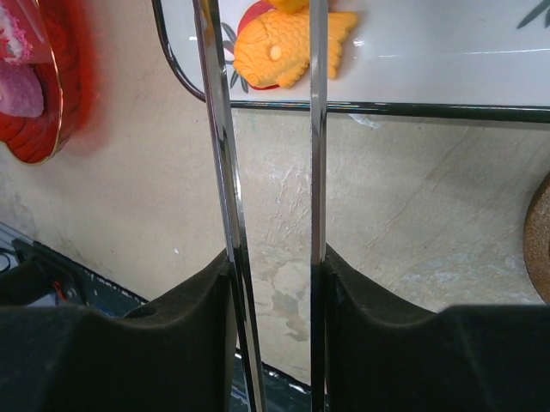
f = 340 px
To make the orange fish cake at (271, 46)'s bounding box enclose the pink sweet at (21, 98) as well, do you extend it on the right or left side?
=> left
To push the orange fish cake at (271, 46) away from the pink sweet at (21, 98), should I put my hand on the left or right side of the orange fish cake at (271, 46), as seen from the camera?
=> left
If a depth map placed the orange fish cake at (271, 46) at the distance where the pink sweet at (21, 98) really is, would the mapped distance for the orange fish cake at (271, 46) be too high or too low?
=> too high
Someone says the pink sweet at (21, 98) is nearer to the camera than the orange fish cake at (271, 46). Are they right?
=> no
